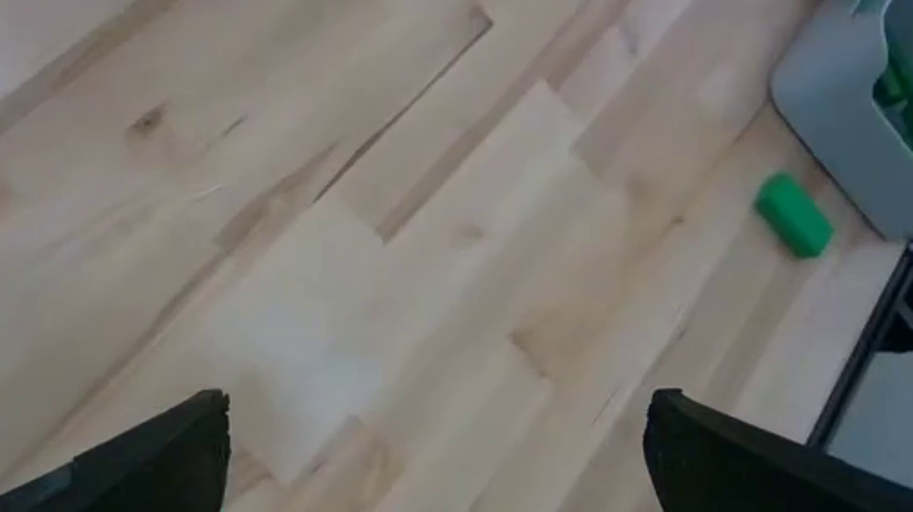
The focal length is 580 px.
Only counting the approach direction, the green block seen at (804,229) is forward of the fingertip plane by 12in.
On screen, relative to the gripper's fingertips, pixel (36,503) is lower.
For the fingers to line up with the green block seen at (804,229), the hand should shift 11in right.
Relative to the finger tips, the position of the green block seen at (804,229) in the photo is higher.
